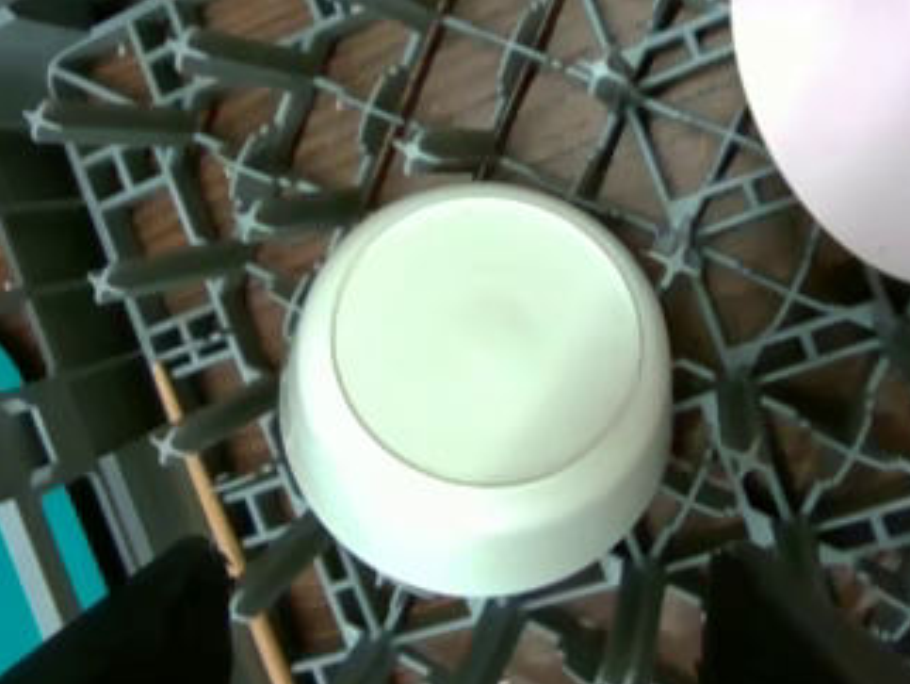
I'm curious how wide the white bowl located at 476,402 is. In mm, please. -> Looks like 100 mm.
